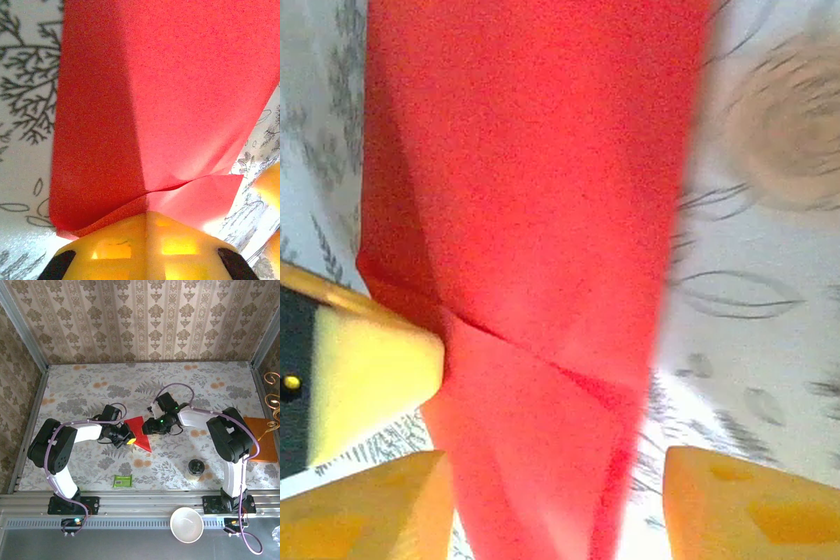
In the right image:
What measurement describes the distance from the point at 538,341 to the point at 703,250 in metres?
0.045

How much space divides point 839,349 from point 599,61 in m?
0.067

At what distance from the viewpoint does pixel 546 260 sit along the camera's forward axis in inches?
4.73

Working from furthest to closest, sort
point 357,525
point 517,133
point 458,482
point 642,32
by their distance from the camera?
point 458,482 → point 517,133 → point 642,32 → point 357,525

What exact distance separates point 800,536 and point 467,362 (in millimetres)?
89

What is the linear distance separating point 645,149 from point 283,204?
13.9 cm

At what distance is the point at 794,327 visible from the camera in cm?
9.2

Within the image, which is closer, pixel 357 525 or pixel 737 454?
pixel 357 525

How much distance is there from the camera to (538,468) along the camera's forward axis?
0.132 metres

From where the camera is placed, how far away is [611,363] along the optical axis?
115 millimetres

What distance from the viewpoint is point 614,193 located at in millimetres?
108

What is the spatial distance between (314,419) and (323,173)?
0.084 m

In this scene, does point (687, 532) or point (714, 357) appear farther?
point (714, 357)

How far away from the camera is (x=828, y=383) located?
9.1cm

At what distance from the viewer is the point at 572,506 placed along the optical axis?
127 mm

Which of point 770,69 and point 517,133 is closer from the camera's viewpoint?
point 770,69

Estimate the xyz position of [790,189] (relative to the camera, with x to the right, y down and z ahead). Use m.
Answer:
(0.037, -0.015, 0.089)

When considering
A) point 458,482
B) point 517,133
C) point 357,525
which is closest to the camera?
point 357,525

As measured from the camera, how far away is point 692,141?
0.317ft

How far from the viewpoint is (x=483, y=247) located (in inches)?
5.16

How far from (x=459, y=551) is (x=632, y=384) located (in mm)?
87

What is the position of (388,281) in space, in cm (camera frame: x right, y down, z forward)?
(-4.9, 0.0, 15.5)

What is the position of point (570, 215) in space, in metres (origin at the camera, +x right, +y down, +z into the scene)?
(0.002, -0.014, 0.115)
